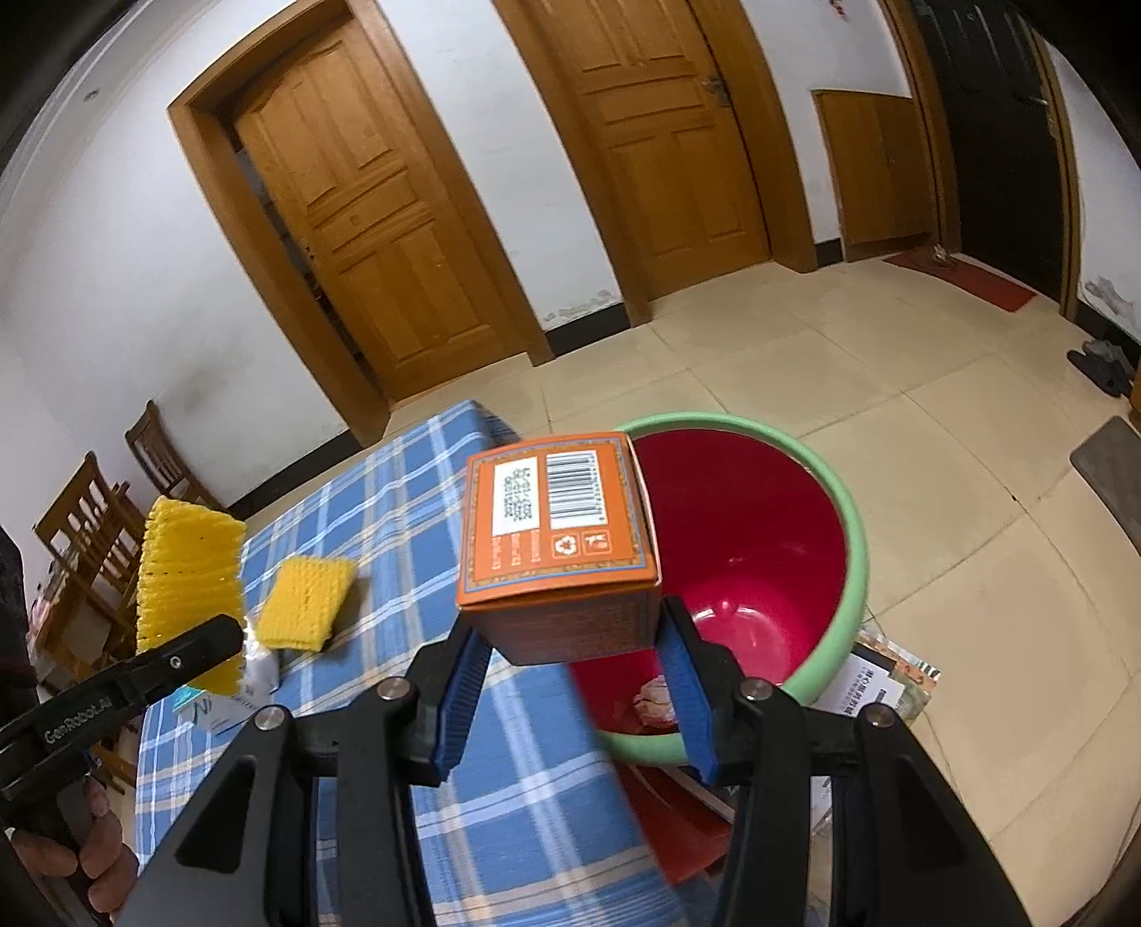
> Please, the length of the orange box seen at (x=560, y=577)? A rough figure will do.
6 cm
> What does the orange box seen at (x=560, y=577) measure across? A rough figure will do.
4 cm
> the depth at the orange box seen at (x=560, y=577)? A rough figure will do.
9 cm
